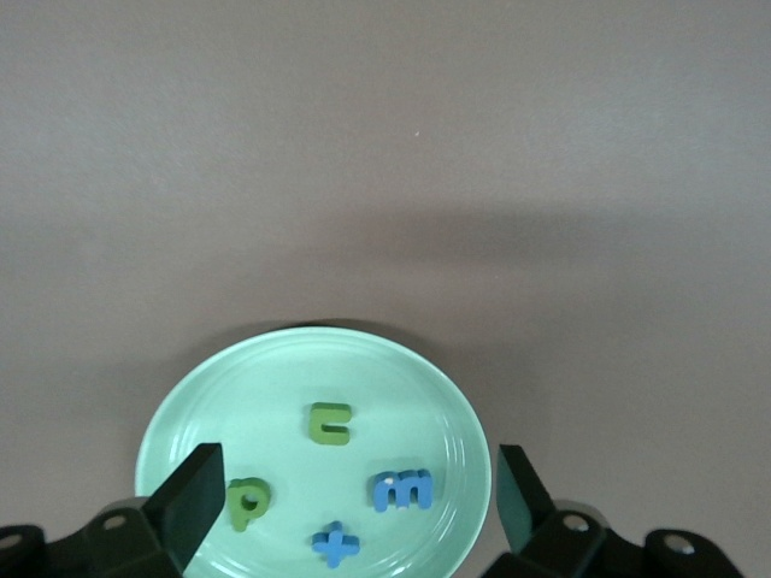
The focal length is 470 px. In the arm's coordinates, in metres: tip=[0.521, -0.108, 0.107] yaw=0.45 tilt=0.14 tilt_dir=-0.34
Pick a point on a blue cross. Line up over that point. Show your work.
Blue cross: pixel (335, 544)
Spot straight below the gripper: (352, 367)
Gap right in the image ≈ -0.015 m
Gap up in the image ≈ -0.115 m
Image right, in the arm's axes = (cos(yaw), sin(yaw)) = (cos(0.45), sin(0.45)) = (0.900, 0.435)
Image up, in the arm's axes = (-sin(yaw), cos(yaw)) = (-0.435, 0.900)
Move = gap right * image right + gap up * image up = -0.015 * (0.900, 0.435) + (-0.115) * (-0.435, 0.900) = (0.037, -0.110) m
Target = tip + move = (0.521, -0.108) + (0.037, -0.110) = (0.558, -0.218) m
Distance to move = sqrt(0.037^2 + (-0.110)^2) = 0.116 m
Lined up to begin with (within 0.02 m)? 0.116 >= 0.02, so no
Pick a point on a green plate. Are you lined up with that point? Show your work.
Green plate: pixel (247, 397)
Spot straight below the gripper: (352, 367)
Gap right in the image ≈ -0.061 m
Gap up in the image ≈ -0.016 m
Image right, in the arm's axes = (cos(yaw), sin(yaw)) = (cos(0.45), sin(0.45)) = (0.900, 0.435)
Image up, in the arm's axes = (-sin(yaw), cos(yaw)) = (-0.435, 0.900)
Move = gap right * image right + gap up * image up = -0.061 * (0.900, 0.435) + (-0.016) * (-0.435, 0.900) = (-0.048, -0.041) m
Target = tip + move = (0.521, -0.108) + (-0.048, -0.041) = (0.473, -0.149) m
Distance to move = sqrt((-0.048)^2 + (-0.041)^2) = 0.063 m
Lined up (within 0.02 m)? 0.063 >= 0.02, so no
